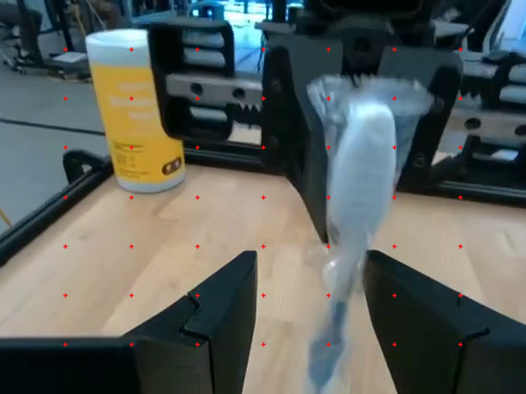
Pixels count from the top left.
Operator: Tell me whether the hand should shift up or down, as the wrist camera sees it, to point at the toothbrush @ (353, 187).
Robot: up
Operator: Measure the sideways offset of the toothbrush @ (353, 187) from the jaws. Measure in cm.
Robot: right 1.0 centimeters
